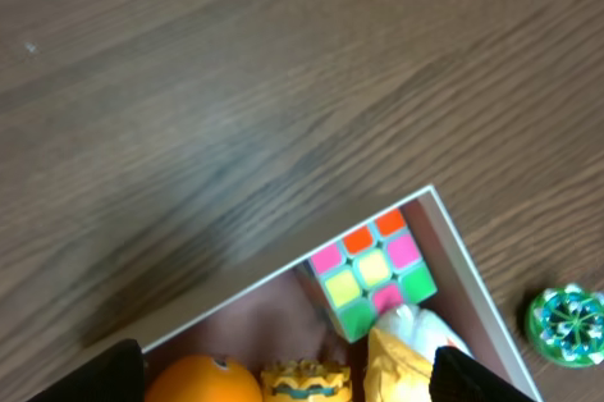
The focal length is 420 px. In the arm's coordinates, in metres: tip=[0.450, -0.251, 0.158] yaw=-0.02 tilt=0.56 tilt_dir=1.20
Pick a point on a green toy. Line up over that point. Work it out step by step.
Green toy: at (573, 325)
Going straight down, the gripper lands at: (232, 284)
Offset right in the picture ≈ 0.219 m
Offset up in the picture ≈ -0.028 m
Picture right, in the arm's axes = (cos(yaw), sin(yaw)) = (cos(-0.02), sin(-0.02)) = (1.000, -0.020)
Picture up, in the arm's axes = (-sin(yaw), cos(yaw)) = (0.020, 1.000)
Move = offset right * picture right + offset up * picture up = 0.219 * (1.000, -0.020) + (-0.028) * (0.020, 1.000) = (0.218, -0.032) m
New position = tip + move = (0.450, -0.251) + (0.218, -0.032) = (0.668, -0.283) m
Length of the move = sqrt(0.218^2 + (-0.032)^2) = 0.220 m
Already lined up (within 0.02 m)? 0.220 >= 0.02, so no
